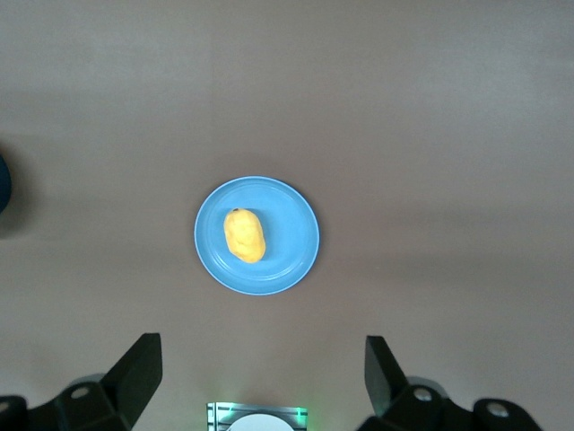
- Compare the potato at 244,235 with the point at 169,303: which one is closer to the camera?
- Pretty sure it's the potato at 244,235.
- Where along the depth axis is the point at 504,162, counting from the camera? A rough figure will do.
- About 53 centimetres from the camera.
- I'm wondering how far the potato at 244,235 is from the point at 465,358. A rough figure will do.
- About 46 centimetres.
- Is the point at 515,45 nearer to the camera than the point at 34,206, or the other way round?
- the point at 515,45
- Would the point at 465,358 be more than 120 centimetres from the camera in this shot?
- No.
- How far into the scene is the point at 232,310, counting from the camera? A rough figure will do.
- It's roughly 61 centimetres from the lens.
